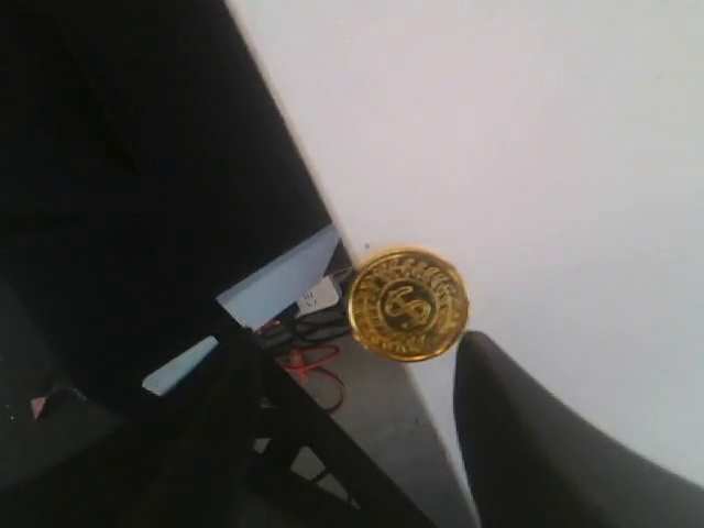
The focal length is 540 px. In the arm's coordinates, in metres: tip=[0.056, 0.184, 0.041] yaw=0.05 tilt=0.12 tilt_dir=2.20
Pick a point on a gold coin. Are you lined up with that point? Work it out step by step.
Gold coin: pixel (407, 305)
Spot straight below the gripper: (362, 333)
Error right in the image ≈ 0.011 m
Error up in the image ≈ 0.008 m
Image right, in the arm's axes = (cos(yaw), sin(yaw)) = (cos(0.05), sin(0.05)) = (0.999, 0.050)
Image up, in the arm's axes = (-sin(yaw), cos(yaw)) = (-0.050, 0.999)
Move = error right × image right + error up × image up = 0.011 × (0.999, 0.050) + 0.008 × (-0.050, 0.999) = (0.011, 0.009) m
Goal = tip + move = (0.056, 0.184) + (0.011, 0.009) = (0.067, 0.193) m
Distance to move = √(0.011² + 0.009²) = 0.014 m
Lined up (within 0.02 m)? 0.014 < 0.02, so yes
